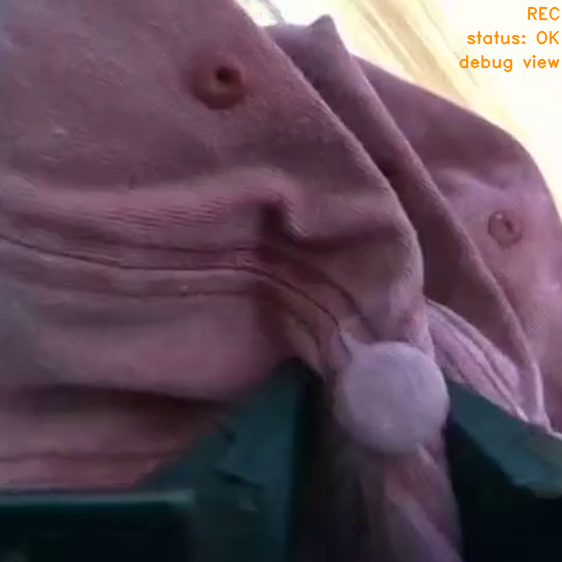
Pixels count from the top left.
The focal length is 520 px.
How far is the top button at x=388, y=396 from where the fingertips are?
The fingertips are 3.3 cm from the top button at x=388, y=396.
